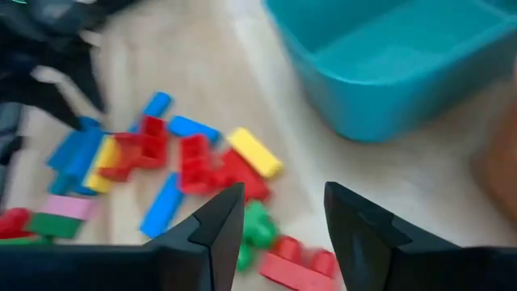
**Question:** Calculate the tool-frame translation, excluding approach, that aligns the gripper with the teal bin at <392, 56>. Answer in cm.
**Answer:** Right 15.0 centimetres, then up 4.6 centimetres

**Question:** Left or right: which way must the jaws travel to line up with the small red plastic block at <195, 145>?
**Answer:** Left

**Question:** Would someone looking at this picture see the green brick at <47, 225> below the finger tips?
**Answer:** Yes

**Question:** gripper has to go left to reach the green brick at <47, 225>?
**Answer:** Yes

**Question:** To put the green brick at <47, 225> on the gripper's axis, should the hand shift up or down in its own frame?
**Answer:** Down

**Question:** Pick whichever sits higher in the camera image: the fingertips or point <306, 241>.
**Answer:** The fingertips

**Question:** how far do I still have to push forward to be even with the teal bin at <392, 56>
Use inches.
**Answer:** 9.4 inches

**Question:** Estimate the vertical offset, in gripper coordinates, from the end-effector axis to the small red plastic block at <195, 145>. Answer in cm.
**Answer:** Down 4.7 centimetres

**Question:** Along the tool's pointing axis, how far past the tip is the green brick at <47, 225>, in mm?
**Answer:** 177 millimetres

